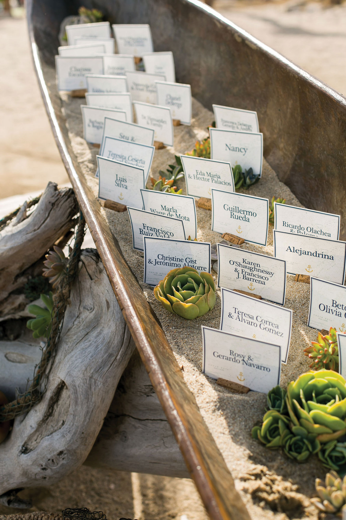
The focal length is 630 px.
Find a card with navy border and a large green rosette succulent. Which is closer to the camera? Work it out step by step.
Card with navy border: pixel (241, 359), depth ≈ 69.0 cm
Large green rosette succulent: pixel (187, 292), depth ≈ 76.6 cm
Depths: 69.0 < 76.6
Answer: card with navy border
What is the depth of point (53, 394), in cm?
88.0
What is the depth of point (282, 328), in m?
0.71
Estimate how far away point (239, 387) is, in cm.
69.4
